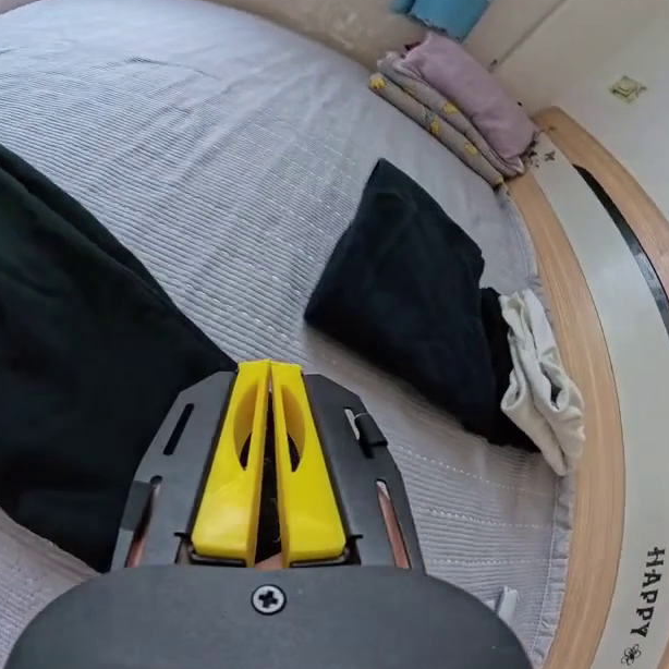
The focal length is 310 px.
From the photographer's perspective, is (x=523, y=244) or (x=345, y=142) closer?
(x=345, y=142)

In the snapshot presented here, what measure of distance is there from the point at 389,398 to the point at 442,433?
14.2cm

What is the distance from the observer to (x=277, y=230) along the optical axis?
0.521 metres

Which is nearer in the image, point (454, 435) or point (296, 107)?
point (454, 435)

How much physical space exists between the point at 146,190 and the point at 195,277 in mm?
196

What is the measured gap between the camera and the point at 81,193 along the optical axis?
1.143 feet

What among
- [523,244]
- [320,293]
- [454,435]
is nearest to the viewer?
[320,293]

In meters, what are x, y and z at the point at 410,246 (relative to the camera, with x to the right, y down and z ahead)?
(0.140, -0.159, 0.546)

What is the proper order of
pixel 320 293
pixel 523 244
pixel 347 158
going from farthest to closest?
pixel 523 244 > pixel 347 158 > pixel 320 293

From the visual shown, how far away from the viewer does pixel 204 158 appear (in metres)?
0.510

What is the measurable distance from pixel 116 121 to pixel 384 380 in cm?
73.7

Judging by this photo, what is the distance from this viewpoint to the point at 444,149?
131.7cm

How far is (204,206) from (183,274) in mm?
147

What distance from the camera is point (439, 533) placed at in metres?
0.456

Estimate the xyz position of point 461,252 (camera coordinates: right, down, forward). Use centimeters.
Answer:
(28.9, -18.6, 66.3)

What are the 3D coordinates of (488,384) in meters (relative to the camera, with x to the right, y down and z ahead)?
(0.290, 0.085, 0.538)

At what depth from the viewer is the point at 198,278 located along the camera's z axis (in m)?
0.404

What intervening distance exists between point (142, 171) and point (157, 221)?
13.1 cm

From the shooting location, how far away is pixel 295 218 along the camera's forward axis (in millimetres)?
559

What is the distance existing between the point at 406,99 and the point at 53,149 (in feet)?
4.832

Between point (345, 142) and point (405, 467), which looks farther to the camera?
point (345, 142)

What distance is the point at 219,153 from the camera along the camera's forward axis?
537 mm

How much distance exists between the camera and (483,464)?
1.899ft
